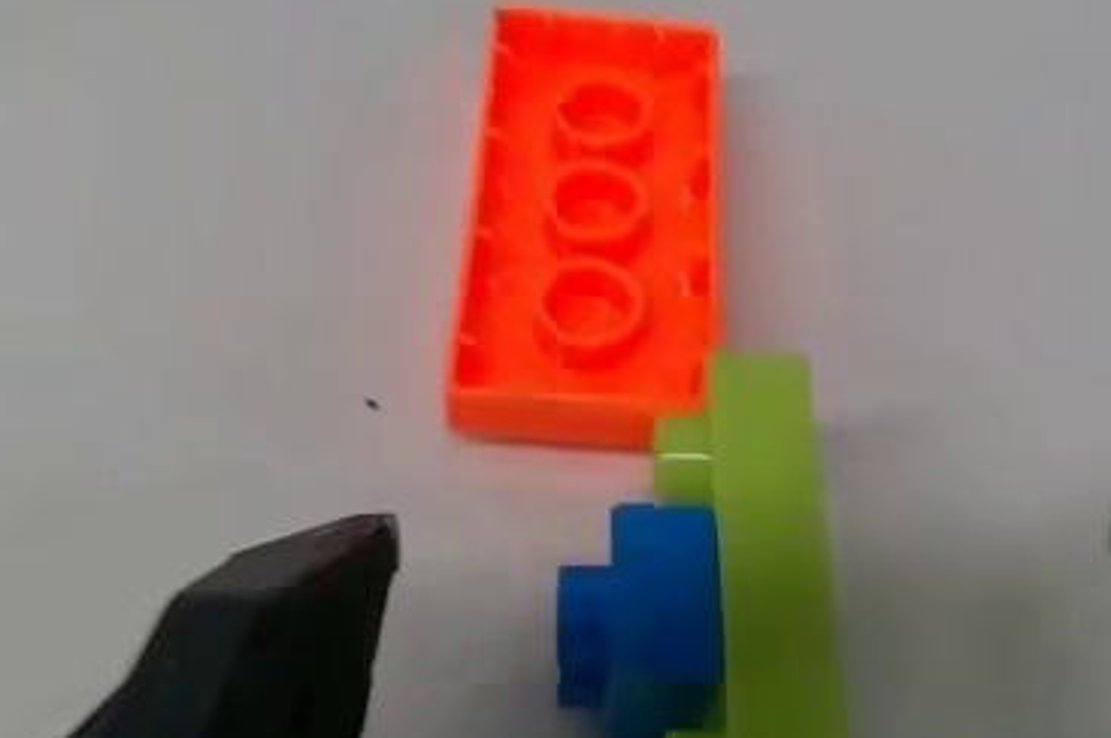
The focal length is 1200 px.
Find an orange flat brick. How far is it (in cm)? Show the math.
Position in the image: (585, 228)
Edge pixels: (468, 218), (721, 245)
Apparent size = √((721 − 468)² + (245 − 218)²) = 254 px
Real size ≈ 3.3 cm
Depth = focal length × real size ÷ apparent size = 1200 × 3.3 ÷ 254 = 15.6 cm
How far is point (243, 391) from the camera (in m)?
0.150
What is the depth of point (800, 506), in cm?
11.6
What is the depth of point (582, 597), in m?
0.122
